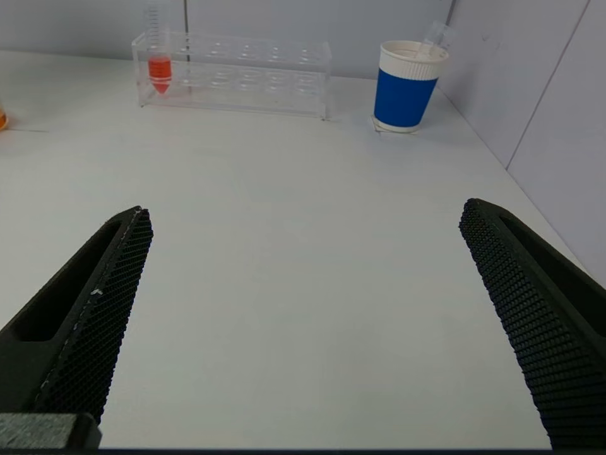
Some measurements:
(1) Tell me how far into the scene the blue paper cup seen at (x=403, y=88) sits, measured from the camera. In mm, please.
Solution: 479mm
(2) Report the depth difference of pixel (x=575, y=258) with respect to pixel (x=40, y=275). In mm, please.
Solution: 88mm
(3) Q: distance between the blue paper cup seen at (x=403, y=88) and pixel (x=501, y=169) in mm?
Solution: 142mm
(4) What depth would a depth sensor at the camera report for pixel (x=555, y=76) in mm?
Solution: 404mm
(5) depth check: pixel (x=258, y=140) vs pixel (x=21, y=74), which is farther
Solution: pixel (x=21, y=74)
(6) How far is pixel (x=593, y=113) from where the picture was taken in mm?
Solution: 354mm
(7) How far off is pixel (x=501, y=169) from whoever took this picture in mm?
Solution: 471mm
